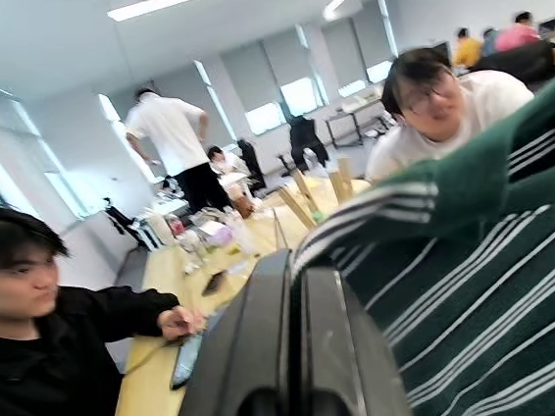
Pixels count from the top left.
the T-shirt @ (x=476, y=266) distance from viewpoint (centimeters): 9
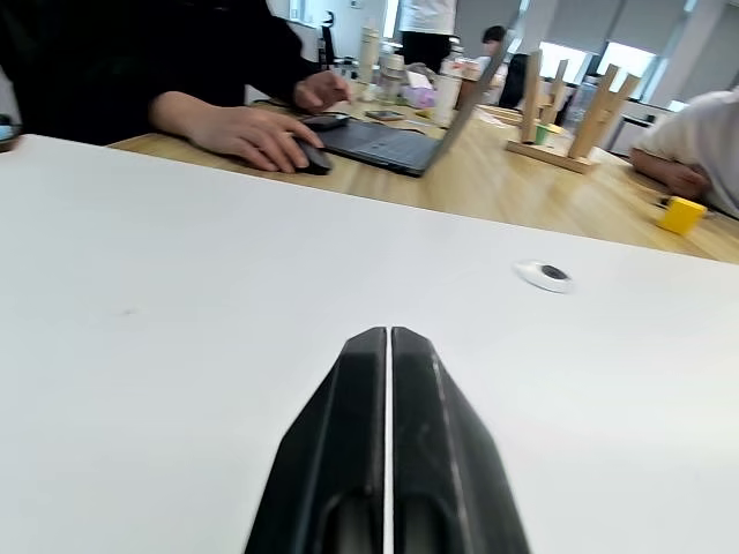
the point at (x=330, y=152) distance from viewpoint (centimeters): 55
